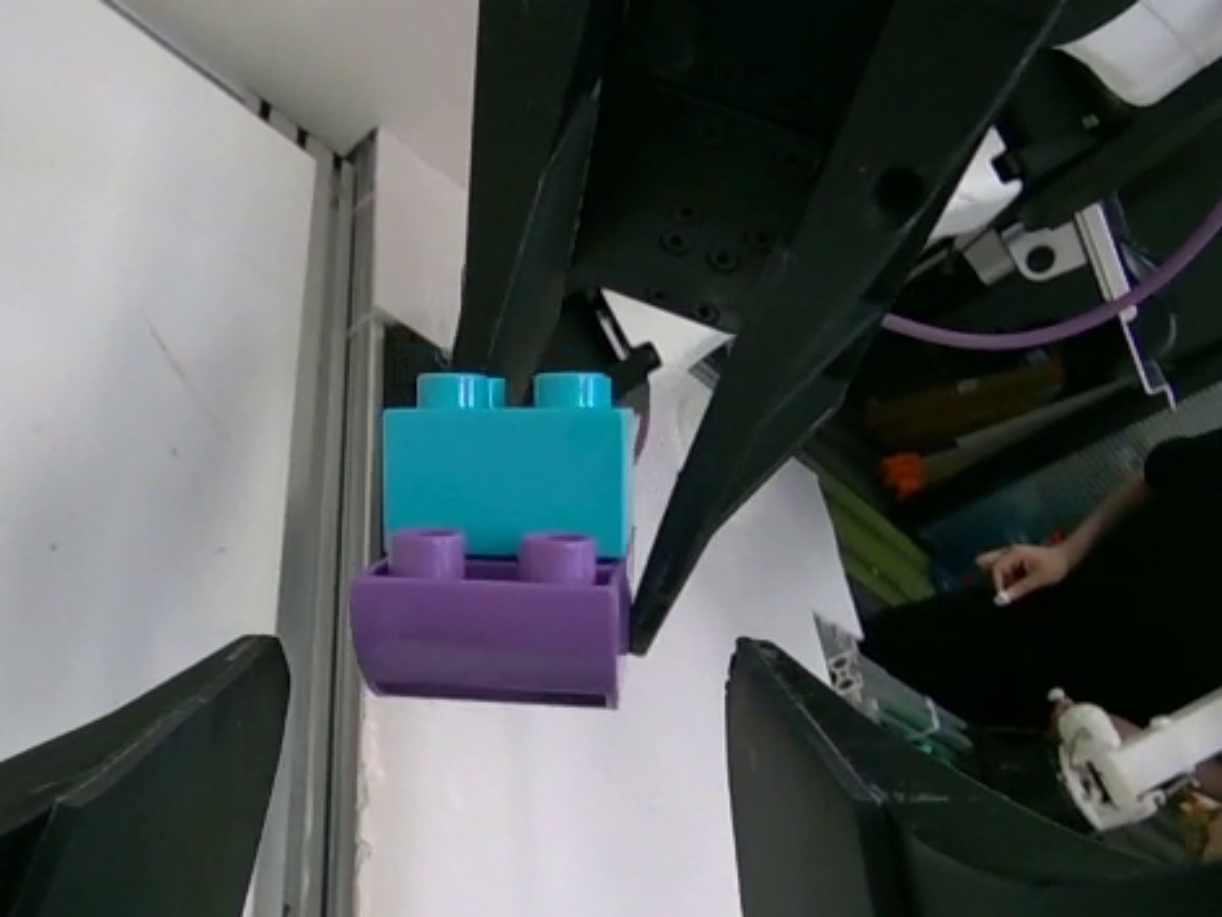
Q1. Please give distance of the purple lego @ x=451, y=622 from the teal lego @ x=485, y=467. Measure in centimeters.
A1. 2.3 cm.

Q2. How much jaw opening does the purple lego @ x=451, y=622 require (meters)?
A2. 0.017 m.

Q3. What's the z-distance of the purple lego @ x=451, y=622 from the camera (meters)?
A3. 0.121 m.

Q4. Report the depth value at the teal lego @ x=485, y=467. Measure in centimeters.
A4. 13.2 cm.

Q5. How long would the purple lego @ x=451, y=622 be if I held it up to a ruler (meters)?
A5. 0.032 m.

